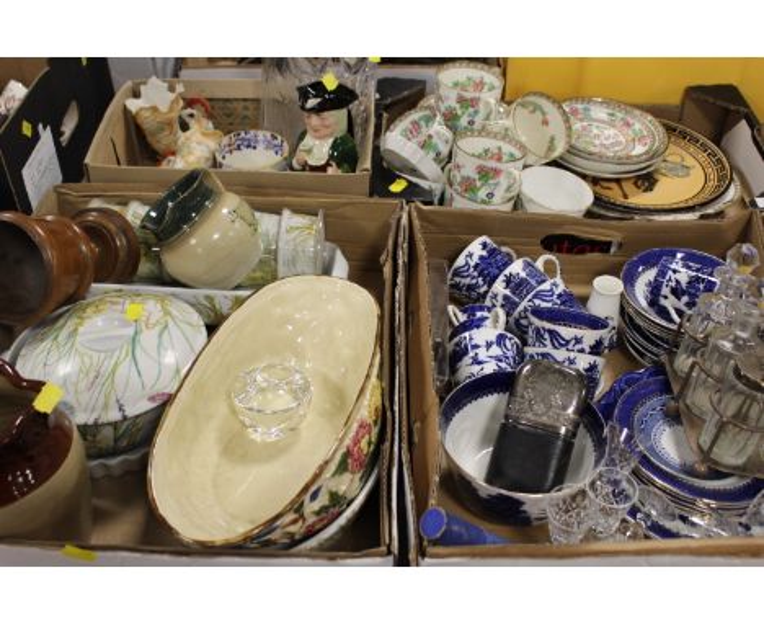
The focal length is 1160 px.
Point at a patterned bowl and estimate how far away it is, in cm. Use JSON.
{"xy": [296, 463], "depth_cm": 129.7}
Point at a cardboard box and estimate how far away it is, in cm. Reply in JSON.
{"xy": [229, 116], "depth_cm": 178.2}
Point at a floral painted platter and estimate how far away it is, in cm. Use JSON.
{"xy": [217, 299], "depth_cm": 141.1}
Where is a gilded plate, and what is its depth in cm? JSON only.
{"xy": [671, 177], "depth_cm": 167.2}
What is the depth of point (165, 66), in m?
1.860
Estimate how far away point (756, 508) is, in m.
1.275
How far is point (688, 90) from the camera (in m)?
1.778
